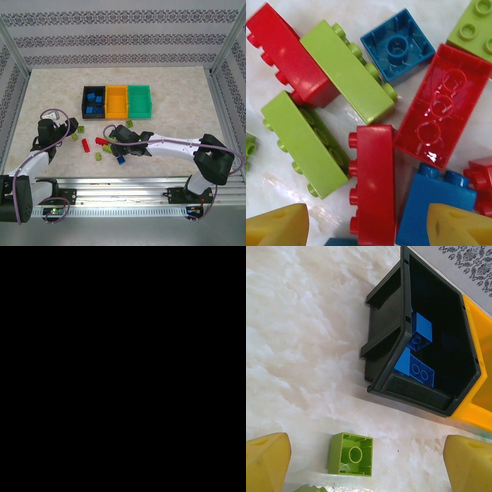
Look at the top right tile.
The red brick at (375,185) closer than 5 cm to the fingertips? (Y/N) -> Y.
